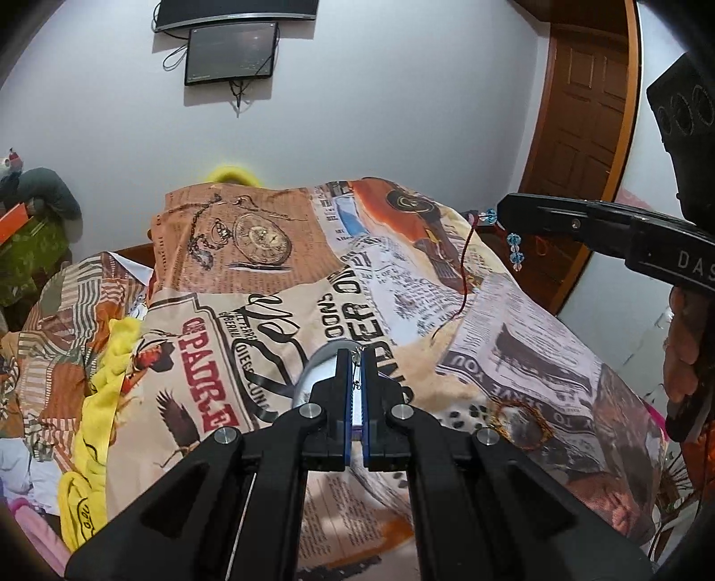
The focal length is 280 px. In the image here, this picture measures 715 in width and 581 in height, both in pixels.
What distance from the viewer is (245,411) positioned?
232 mm

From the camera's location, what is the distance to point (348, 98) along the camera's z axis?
1.138 metres

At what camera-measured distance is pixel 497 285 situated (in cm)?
45.0

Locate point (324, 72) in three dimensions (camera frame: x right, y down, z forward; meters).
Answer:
(-0.161, -1.025, 1.006)

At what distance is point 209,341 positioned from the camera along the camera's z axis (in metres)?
0.270

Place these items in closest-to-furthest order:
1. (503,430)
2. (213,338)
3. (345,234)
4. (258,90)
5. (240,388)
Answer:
(503,430)
(240,388)
(213,338)
(345,234)
(258,90)

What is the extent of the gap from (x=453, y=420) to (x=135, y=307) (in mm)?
645

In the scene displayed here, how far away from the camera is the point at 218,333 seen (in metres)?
0.285

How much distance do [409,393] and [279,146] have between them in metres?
1.281

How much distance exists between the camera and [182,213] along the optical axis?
0.450 meters

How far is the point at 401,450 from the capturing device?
66mm

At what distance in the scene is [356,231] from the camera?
666 mm

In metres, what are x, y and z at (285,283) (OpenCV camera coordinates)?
(-0.134, -0.009, 0.496)

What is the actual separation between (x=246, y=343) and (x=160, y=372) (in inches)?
4.22

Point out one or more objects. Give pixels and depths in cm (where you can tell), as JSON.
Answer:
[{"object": "thin silver chain", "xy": [357, 375]}, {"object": "bed", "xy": [514, 322], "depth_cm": 37.3}]

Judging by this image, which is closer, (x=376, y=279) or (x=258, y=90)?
(x=376, y=279)

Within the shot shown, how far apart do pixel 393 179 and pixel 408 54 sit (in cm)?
77.1

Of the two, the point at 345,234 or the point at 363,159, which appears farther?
the point at 363,159
